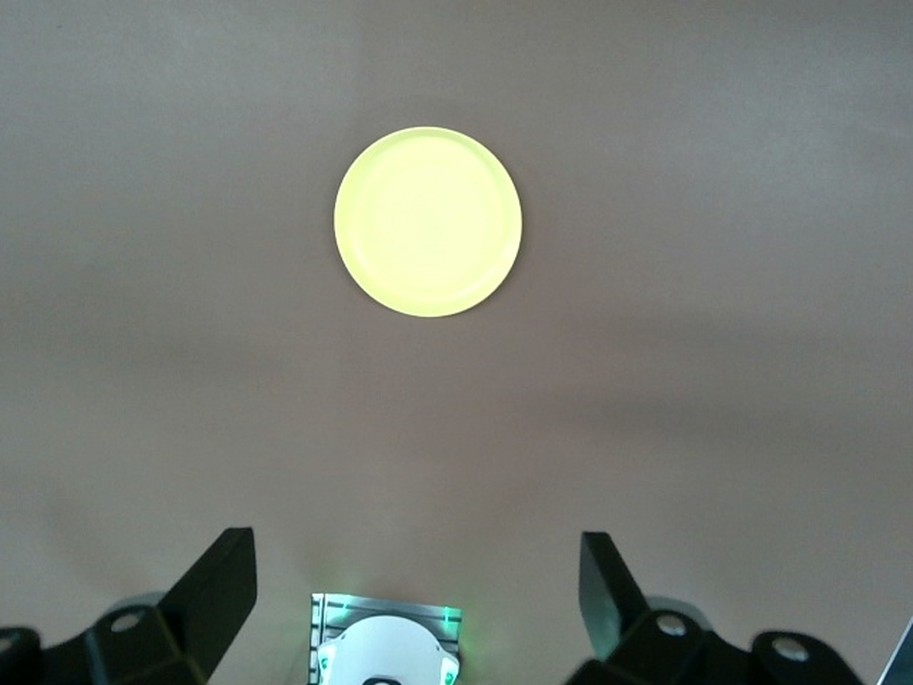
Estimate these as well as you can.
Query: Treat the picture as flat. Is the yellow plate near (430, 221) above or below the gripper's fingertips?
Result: Above.
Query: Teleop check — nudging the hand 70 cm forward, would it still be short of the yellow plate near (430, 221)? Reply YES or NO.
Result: NO.
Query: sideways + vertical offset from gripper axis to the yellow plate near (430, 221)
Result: Left by 1.6 cm, then up by 13.7 cm.
